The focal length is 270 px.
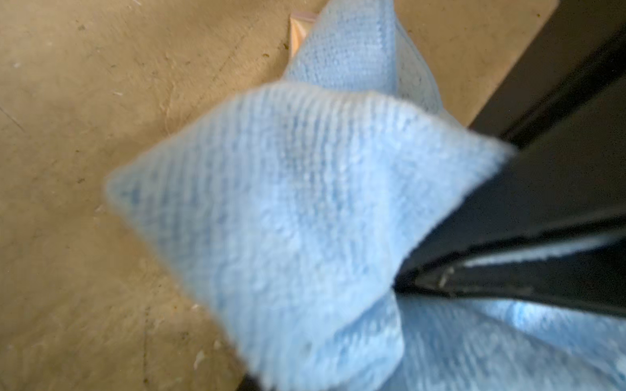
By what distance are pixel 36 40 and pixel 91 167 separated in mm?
58

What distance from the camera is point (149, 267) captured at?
0.10 m

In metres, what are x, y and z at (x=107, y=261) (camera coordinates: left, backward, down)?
(0.073, -0.103, 0.022)

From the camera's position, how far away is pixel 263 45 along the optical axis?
0.13 m

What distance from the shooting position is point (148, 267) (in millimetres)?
104

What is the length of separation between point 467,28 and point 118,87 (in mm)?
175

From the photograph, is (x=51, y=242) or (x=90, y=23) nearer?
(x=51, y=242)

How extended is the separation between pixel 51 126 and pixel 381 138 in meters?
0.13

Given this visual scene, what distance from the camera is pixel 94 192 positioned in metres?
0.11

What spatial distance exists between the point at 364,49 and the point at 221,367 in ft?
0.38

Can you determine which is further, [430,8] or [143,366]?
[430,8]

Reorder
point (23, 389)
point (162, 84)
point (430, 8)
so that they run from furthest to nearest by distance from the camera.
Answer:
1. point (430, 8)
2. point (162, 84)
3. point (23, 389)

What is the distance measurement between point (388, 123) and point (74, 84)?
13.2 centimetres

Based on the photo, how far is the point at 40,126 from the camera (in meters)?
0.11

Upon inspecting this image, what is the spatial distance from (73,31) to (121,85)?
31 mm

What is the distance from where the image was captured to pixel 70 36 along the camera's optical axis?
0.12 m

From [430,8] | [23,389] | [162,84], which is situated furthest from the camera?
[430,8]

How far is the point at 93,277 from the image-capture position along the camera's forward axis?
10.2cm

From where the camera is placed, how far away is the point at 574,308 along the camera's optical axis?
0.06 m

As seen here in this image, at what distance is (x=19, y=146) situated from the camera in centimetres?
11.0

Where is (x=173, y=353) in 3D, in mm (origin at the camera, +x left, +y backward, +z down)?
(48, -98, 52)

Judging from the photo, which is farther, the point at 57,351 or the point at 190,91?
the point at 190,91

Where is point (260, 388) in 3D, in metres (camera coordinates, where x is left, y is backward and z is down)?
(0.012, -0.067, 0.044)
